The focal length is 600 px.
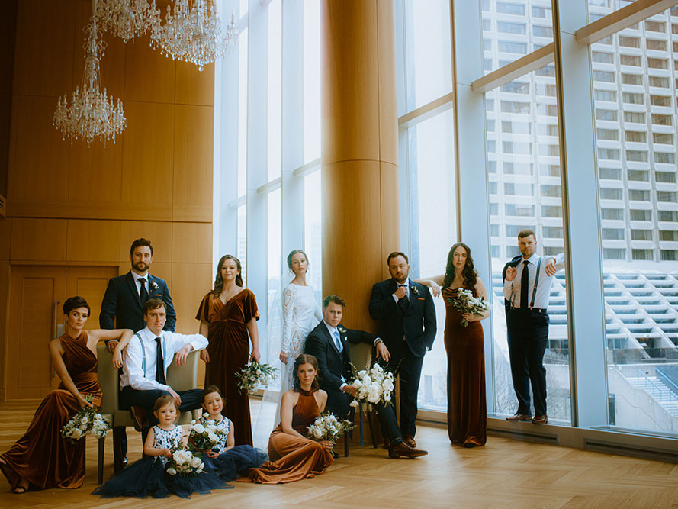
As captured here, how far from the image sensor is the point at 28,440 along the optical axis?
4191 mm

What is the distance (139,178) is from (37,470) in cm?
703

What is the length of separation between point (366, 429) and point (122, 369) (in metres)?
2.48

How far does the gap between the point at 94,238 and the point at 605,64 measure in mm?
8183

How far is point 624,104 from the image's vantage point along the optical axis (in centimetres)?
531

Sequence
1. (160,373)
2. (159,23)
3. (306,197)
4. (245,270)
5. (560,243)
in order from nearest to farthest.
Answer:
(160,373)
(560,243)
(159,23)
(306,197)
(245,270)

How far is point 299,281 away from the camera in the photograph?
548 cm

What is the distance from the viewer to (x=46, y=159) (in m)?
10.1

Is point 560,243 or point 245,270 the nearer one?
point 560,243

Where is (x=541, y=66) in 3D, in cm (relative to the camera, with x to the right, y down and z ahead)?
(202, -187, 599)

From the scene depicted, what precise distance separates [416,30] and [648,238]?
13.4 ft

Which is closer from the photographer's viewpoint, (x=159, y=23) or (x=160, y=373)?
(x=160, y=373)

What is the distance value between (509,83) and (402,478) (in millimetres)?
4262

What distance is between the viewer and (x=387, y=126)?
6.33m

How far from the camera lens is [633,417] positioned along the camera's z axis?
515 centimetres

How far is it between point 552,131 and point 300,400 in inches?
139

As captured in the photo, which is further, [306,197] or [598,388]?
[306,197]

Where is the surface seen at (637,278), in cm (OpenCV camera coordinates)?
(258, 20, 519)

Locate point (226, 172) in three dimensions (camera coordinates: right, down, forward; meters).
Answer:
(-2.46, -1.81, 13.16)

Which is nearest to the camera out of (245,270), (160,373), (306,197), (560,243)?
(160,373)

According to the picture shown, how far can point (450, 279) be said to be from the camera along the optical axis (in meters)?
5.68

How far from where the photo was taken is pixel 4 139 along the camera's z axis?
1002 cm

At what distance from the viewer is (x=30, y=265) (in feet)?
32.8
